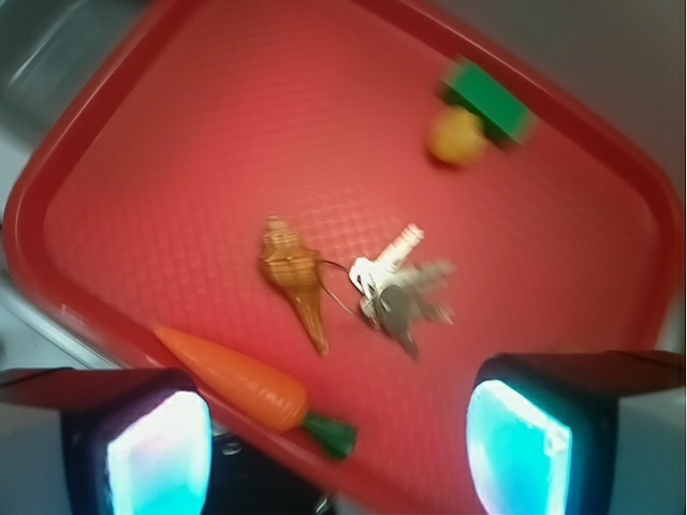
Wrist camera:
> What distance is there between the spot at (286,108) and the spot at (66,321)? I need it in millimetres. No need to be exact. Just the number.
191
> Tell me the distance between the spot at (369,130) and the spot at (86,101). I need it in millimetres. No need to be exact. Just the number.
187
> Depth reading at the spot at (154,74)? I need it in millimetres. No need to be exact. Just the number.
232
